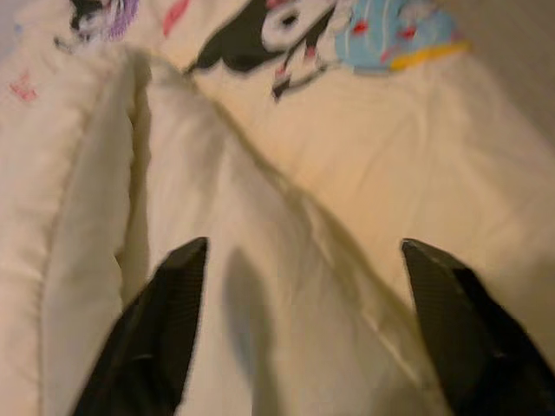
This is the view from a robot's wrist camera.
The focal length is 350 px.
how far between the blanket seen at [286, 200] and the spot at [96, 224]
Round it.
About 0.10m.
